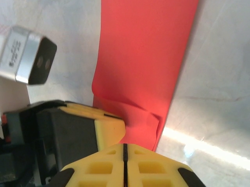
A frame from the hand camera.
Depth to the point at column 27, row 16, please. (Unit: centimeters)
27.8 centimeters.
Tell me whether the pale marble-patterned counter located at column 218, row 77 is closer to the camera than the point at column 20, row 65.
Yes
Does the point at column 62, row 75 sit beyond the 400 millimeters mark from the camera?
No
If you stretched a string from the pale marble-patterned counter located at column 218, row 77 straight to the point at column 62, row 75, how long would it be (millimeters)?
Somewhere around 205 millimeters.
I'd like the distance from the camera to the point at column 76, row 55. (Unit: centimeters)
It's roughly 20.0 centimeters from the lens.
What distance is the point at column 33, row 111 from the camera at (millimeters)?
The depth is 124 millimeters.
